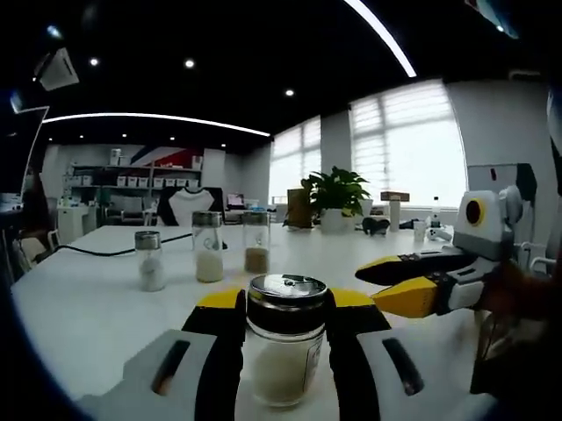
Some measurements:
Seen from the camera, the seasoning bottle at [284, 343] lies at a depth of 75 millimeters.
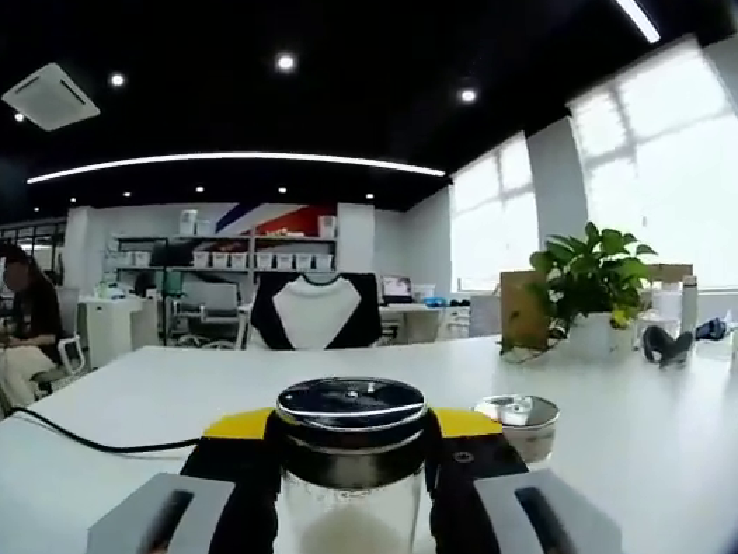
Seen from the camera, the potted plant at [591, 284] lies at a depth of 606 millimeters.
